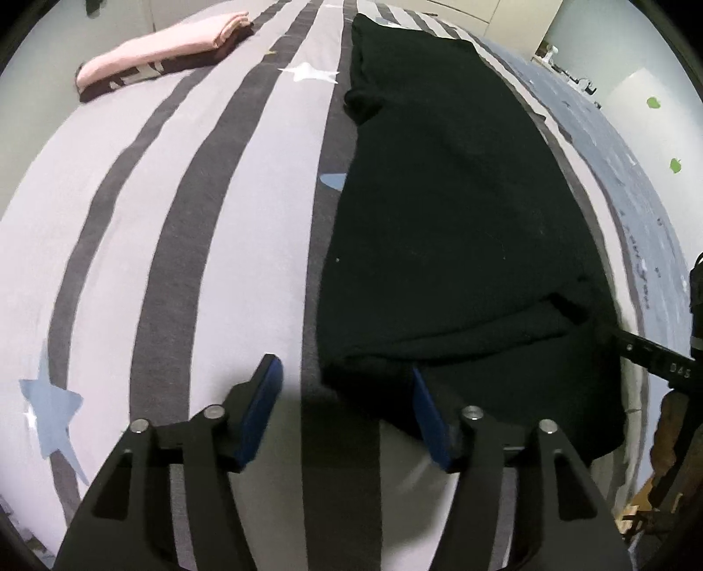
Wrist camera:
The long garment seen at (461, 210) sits 0.146 meters from the camera.
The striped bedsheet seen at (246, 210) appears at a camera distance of 0.150 meters.
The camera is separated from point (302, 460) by 0.109 meters.
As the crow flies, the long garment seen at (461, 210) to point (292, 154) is 0.119 meters.
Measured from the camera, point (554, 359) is 0.127 meters away.
